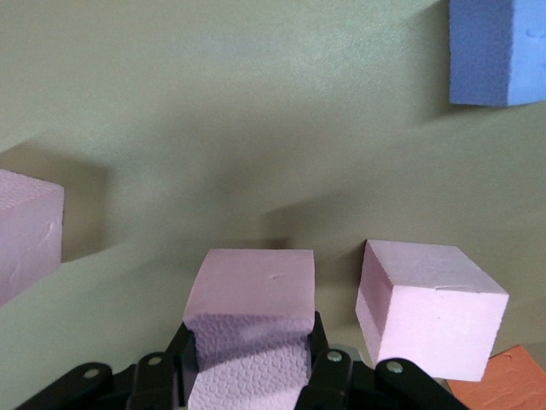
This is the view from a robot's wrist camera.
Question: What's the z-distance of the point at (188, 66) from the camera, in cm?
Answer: 19.7 centimeters.

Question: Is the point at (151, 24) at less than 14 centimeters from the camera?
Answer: No.

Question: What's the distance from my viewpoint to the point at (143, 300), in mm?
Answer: 252 millimeters.

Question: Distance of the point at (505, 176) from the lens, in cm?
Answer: 20.9 centimeters.

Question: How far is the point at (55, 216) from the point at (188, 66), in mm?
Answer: 136 millimeters.

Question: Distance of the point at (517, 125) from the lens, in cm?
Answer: 19.8 centimeters.

